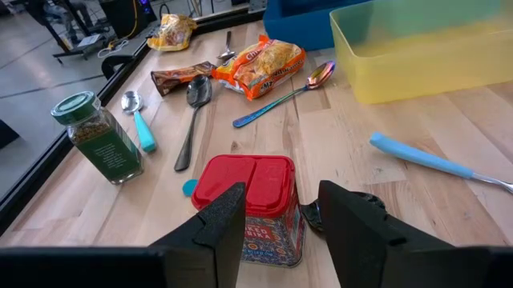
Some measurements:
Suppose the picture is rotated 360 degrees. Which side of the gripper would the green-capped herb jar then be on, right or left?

left

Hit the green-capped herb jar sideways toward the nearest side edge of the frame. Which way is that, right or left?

left

